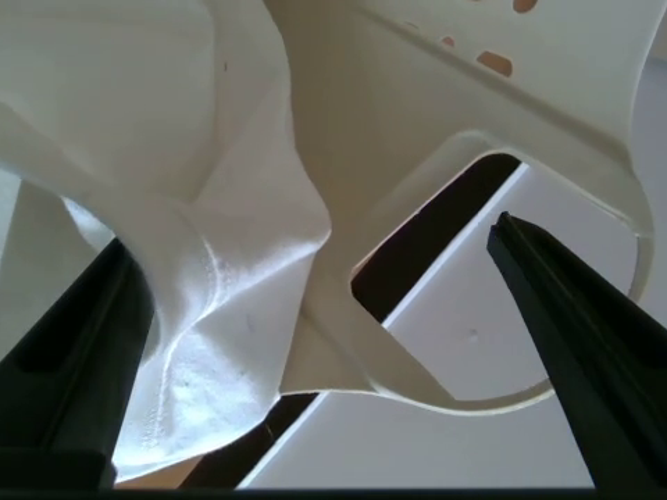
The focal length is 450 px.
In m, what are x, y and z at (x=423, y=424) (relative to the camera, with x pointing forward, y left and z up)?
(0.655, -0.126, -0.248)

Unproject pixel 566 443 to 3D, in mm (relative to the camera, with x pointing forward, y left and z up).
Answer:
(551, -272, -227)

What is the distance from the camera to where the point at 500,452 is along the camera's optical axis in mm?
587

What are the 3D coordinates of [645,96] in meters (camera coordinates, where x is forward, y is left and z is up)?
(0.625, -0.410, 0.203)

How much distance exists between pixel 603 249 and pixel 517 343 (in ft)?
0.522

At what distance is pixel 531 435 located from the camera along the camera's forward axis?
0.573 meters

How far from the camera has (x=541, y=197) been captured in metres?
0.658

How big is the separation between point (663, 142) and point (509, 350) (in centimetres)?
32.5

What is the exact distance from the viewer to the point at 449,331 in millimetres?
674

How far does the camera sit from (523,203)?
663 millimetres

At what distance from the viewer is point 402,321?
71.6cm

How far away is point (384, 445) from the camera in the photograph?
0.682m

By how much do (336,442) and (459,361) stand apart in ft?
0.803

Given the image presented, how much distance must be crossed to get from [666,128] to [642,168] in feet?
0.188

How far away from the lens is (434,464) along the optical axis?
631mm

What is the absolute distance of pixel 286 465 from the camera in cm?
78.1
